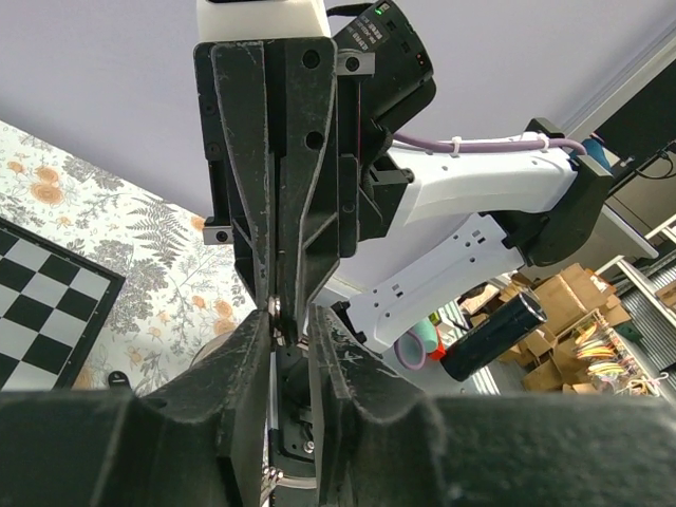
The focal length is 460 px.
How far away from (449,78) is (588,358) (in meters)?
3.094

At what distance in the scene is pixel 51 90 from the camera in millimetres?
621

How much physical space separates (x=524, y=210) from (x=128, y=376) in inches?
17.15

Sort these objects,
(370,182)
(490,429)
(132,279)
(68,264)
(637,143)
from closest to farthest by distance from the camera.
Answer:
1. (490,429)
2. (370,182)
3. (68,264)
4. (132,279)
5. (637,143)

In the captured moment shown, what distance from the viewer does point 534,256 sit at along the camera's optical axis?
476mm

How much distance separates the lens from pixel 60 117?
0.646 m

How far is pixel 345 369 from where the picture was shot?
0.299ft

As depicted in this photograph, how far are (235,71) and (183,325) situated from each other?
454 mm

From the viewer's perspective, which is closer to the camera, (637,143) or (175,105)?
(175,105)

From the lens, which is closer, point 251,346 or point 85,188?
point 251,346

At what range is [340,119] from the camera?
21.9 cm

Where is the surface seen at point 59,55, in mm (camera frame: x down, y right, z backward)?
(-276, -387, -597)

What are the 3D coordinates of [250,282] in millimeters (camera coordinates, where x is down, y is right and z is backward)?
(13, -40, -204)

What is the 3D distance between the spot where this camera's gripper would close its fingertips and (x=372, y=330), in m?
0.389

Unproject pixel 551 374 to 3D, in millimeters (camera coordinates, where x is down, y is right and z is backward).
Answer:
(862, 1511, -3345)

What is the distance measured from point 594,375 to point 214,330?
10.439 feet

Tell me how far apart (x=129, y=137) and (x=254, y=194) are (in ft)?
2.000

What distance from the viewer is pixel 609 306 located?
12.345 feet

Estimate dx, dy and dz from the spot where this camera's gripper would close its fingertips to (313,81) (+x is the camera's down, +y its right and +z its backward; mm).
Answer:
(-89, 5, -35)

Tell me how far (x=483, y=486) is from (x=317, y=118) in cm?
16.9

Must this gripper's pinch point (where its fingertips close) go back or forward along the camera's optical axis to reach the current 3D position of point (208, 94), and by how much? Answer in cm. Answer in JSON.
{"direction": "forward", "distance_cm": 4.7}

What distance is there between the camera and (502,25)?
2.182 ft

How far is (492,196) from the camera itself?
1.328ft

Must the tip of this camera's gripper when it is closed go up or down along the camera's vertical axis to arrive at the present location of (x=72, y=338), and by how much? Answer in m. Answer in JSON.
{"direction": "down", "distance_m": 0.066}

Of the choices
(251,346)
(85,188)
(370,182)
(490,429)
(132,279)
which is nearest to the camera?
(490,429)

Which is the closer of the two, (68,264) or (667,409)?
(667,409)

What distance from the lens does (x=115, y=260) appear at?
57.2 centimetres
